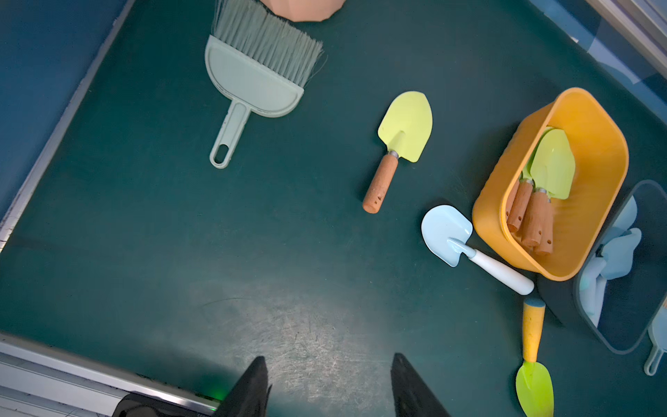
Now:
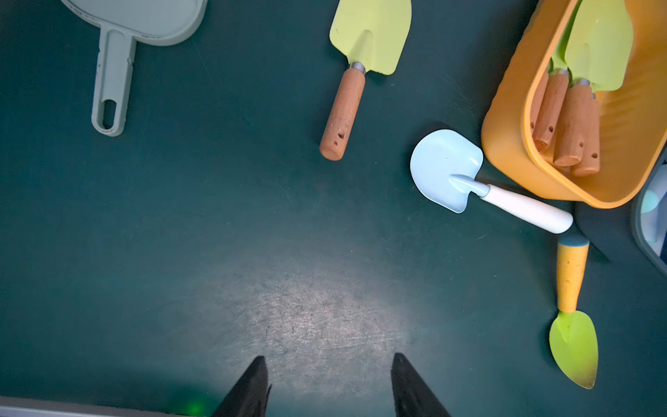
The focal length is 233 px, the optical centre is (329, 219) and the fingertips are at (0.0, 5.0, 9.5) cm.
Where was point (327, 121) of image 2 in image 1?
[369, 186]
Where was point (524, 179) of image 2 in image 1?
[500, 250]
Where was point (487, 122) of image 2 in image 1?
[477, 205]
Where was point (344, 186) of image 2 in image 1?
[372, 232]
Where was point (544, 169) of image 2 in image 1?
[514, 245]
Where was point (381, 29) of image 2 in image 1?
[411, 131]
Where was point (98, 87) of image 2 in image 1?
[220, 135]
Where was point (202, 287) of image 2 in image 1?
[254, 290]
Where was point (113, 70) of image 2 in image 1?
[231, 127]
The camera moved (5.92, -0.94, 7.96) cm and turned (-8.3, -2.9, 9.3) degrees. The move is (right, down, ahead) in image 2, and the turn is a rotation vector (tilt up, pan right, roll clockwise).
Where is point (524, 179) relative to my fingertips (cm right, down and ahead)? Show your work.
Same point in image 1: (500, 250)
Lens distortion: small
With the camera's turn undone = (500, 250) rotated by (8.3, 2.9, -9.3) degrees = (519, 187)
Parallax in y = 187 - 179 = 8 px, too small to triangulate
Depth by eye ≈ 24.4 cm
Right of the camera ≈ 20.4 cm
Down from the camera ≈ -4.0 cm
Offset = (right, down, depth) - fingertips = (20.4, -4.0, 24.4) - (0.0, 5.0, 9.5) = (20.4, -9.0, 14.9) cm
Would the fingertips close on that exact spot? no
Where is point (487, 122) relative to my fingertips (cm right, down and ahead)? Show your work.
Same point in image 1: (477, 205)
Lens distortion: small, but non-square pixels can throw off triangulation
Depth by eye ≈ 24.2 cm
Right of the camera ≈ 16.4 cm
Down from the camera ≈ -9.5 cm
Offset = (right, down, depth) - fingertips = (16.4, -9.5, 24.2) - (0.0, 5.0, 9.5) = (16.4, -14.5, 14.7) cm
Would the fingertips close on that exact spot? no
